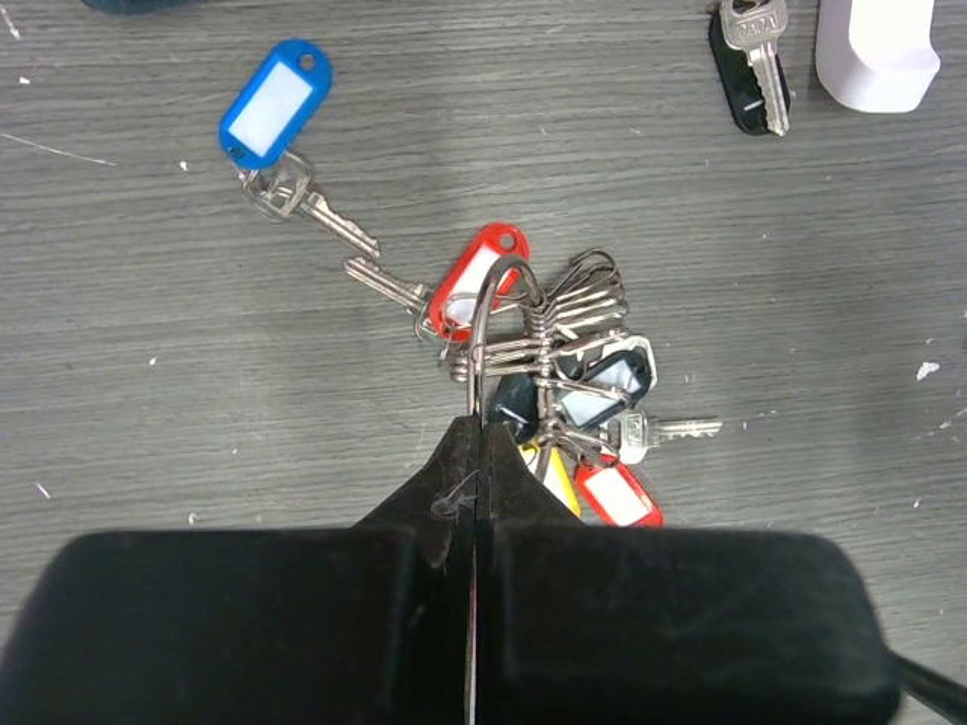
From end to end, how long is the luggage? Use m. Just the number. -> No luggage in view
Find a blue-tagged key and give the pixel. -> 272,121
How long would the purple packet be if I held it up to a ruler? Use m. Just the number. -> Not in this picture
